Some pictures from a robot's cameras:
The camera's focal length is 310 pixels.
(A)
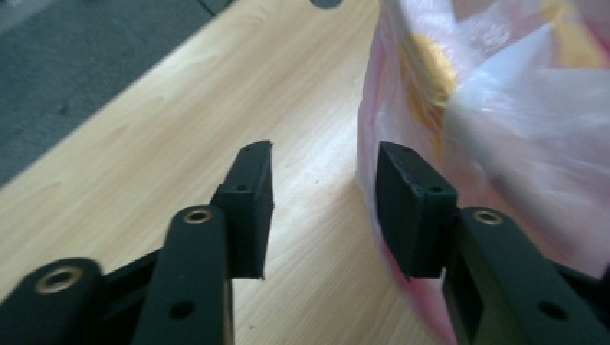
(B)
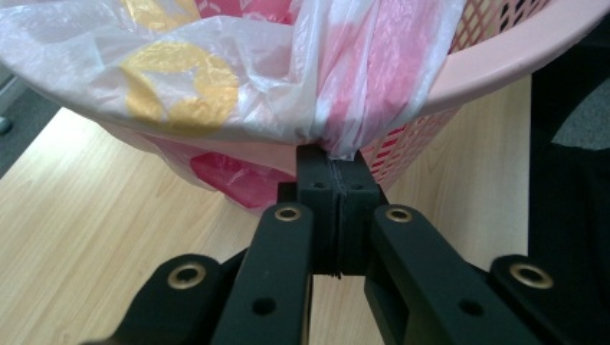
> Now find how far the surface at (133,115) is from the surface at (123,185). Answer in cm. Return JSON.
{"value_cm": 31.4}
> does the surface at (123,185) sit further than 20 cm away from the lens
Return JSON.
{"value": true}
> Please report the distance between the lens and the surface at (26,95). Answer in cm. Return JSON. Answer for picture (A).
{"value_cm": 107.7}
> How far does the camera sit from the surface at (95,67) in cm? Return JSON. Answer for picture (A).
{"value_cm": 112.2}
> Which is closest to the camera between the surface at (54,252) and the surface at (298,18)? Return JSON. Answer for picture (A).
{"value": "surface at (54,252)"}
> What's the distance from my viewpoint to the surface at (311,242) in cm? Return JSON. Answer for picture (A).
{"value_cm": 31.9}
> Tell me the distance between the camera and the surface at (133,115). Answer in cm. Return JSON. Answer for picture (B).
{"value_cm": 10.3}
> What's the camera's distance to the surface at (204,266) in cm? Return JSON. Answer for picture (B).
{"value_cm": 6.3}
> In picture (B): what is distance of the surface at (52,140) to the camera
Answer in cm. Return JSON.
{"value_cm": 41.3}
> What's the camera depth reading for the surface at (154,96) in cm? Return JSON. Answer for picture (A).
{"value_cm": 37.3}
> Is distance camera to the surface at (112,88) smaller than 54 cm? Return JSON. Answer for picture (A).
{"value": false}
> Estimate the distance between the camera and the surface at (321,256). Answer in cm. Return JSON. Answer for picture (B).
{"value_cm": 9.0}
